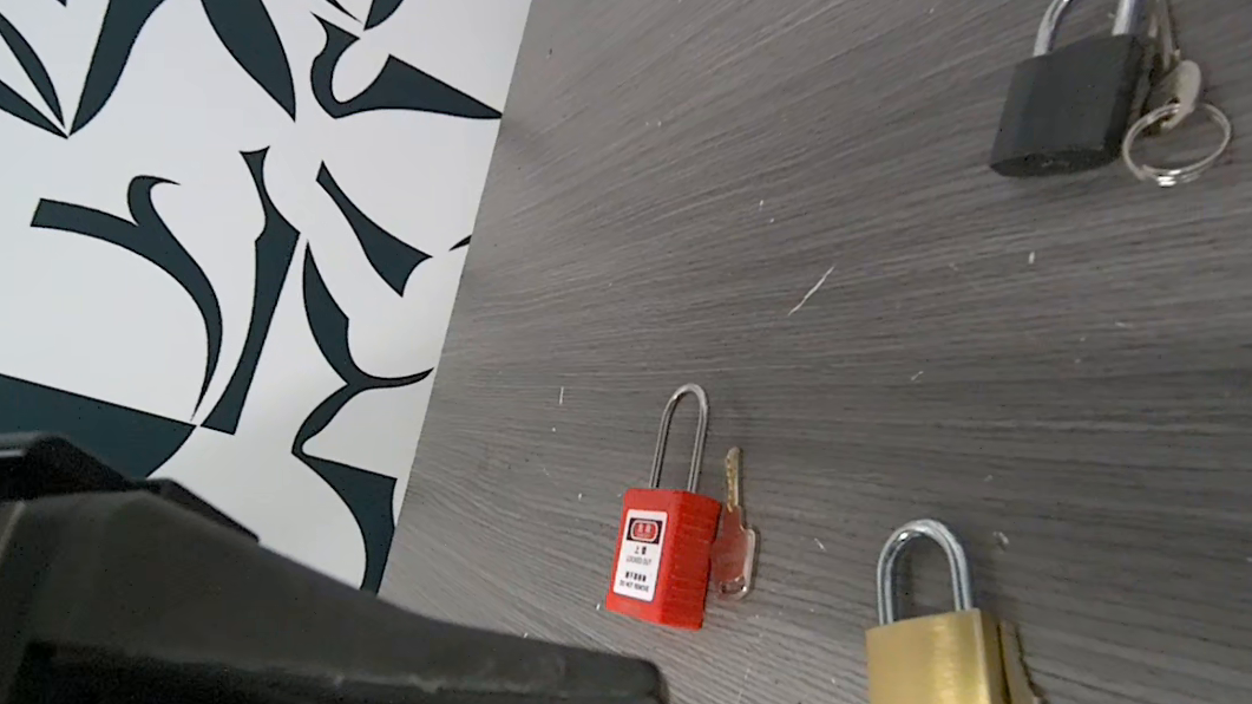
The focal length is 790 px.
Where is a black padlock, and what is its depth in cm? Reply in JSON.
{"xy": [1075, 89], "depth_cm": 20.3}
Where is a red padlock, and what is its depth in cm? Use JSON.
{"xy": [666, 532], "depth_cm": 28.8}
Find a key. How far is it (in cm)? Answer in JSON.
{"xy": [736, 536], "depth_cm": 28.3}
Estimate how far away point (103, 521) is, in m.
0.104
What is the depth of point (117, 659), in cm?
9.9
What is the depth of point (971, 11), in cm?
25.6
